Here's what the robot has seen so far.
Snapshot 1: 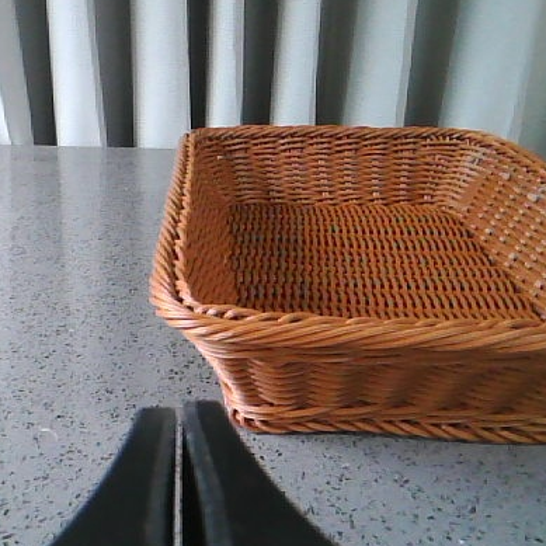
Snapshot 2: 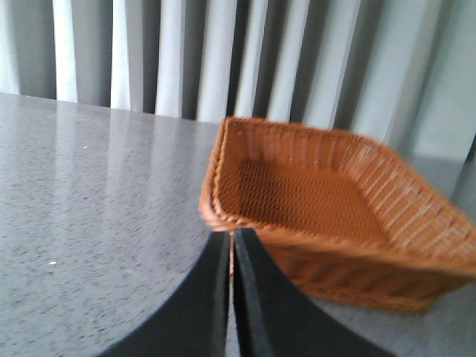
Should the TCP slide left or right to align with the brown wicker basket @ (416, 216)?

right

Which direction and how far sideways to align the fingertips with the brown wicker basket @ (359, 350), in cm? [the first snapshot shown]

6.4 to the right

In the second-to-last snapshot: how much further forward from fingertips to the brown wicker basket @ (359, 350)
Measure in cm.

13.1

